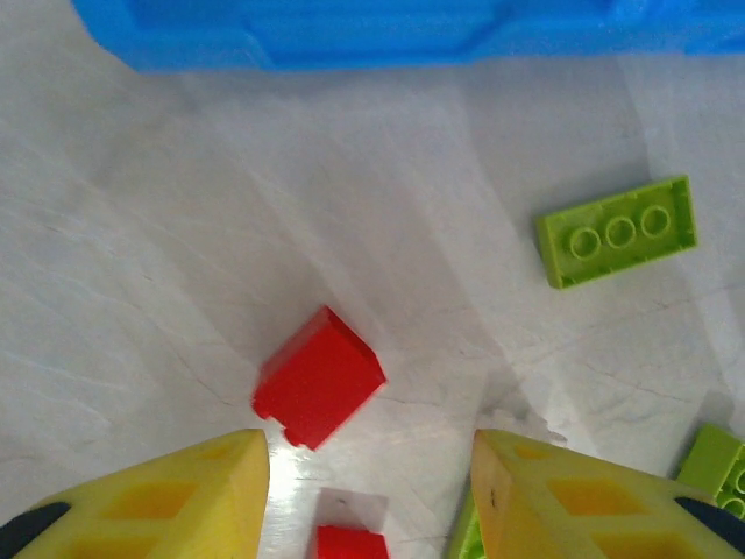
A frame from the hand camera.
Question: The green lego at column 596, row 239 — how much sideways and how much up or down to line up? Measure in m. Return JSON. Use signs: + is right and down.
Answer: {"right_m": 0.094, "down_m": -0.006}

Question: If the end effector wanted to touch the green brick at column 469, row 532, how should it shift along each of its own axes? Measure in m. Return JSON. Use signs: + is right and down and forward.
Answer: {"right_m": 0.046, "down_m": 0.117, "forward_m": 0.064}

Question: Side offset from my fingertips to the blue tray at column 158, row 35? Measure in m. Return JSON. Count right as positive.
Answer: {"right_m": -0.054}

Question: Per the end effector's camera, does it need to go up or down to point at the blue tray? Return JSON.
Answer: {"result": "up"}

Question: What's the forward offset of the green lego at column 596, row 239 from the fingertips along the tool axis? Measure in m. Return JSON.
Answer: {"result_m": 0.107}

